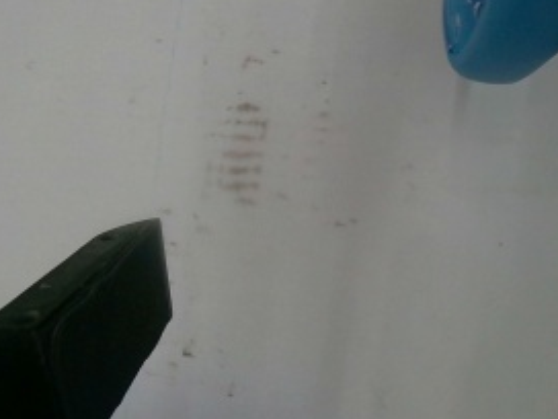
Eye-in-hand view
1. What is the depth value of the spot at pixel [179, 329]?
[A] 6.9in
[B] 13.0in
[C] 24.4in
B
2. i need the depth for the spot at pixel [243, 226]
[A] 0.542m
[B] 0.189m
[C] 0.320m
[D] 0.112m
C
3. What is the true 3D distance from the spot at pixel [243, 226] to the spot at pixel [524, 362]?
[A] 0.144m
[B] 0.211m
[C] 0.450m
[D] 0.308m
B
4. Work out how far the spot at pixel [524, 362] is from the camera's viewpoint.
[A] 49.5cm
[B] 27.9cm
B
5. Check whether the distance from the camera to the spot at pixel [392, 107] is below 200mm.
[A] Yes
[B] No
B
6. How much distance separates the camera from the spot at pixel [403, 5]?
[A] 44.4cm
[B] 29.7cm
B
